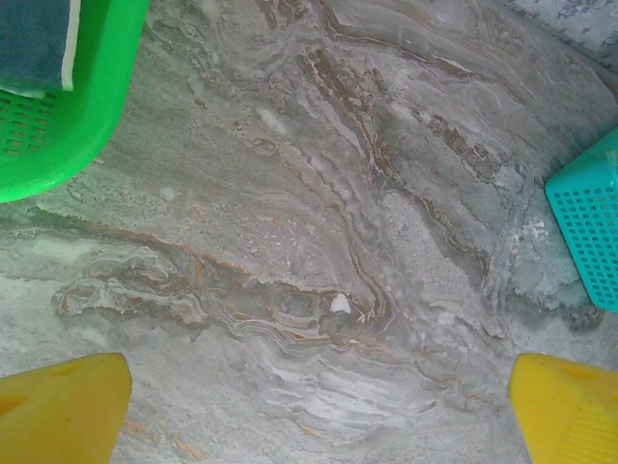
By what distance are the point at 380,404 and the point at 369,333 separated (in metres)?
0.068

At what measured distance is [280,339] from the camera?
324 mm

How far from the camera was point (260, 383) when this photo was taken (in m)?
0.312

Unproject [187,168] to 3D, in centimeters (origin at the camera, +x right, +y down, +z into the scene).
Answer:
(-10.2, -5.2, 30.6)

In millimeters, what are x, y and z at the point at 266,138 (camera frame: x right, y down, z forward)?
(-43, -84, 339)

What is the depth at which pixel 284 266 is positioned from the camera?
1.093ft

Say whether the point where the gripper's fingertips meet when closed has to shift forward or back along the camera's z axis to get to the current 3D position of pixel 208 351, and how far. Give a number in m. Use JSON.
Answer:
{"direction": "forward", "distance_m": 0.204}

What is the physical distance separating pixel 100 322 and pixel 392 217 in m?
0.275

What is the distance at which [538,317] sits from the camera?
47.6 centimetres

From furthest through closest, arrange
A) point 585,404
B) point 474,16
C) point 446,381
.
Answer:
point 474,16 → point 446,381 → point 585,404

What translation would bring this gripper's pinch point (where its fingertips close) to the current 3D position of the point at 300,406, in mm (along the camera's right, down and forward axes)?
(-12, 115, 232)

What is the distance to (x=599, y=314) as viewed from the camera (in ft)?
1.757

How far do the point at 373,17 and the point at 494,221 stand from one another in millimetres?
275

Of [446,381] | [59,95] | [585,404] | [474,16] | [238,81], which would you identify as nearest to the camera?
[585,404]

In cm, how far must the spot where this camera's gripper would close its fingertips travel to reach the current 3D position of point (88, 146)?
17.0

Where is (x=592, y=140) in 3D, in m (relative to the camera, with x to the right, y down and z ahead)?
(0.431, -0.142, 0.579)

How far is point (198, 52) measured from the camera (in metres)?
0.320

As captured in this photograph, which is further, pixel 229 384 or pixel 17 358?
pixel 229 384

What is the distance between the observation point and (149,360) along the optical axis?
27.7cm

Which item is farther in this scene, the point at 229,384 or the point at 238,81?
the point at 238,81

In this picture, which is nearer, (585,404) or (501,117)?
(585,404)

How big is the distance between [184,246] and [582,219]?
470 mm

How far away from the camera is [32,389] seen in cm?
7.2

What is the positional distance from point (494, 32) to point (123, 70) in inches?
19.44

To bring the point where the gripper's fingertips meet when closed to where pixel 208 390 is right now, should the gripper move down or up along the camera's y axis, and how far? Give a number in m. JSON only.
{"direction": "down", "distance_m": 0.087}

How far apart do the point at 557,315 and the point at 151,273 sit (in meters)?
0.496

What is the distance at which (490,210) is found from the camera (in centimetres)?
45.9
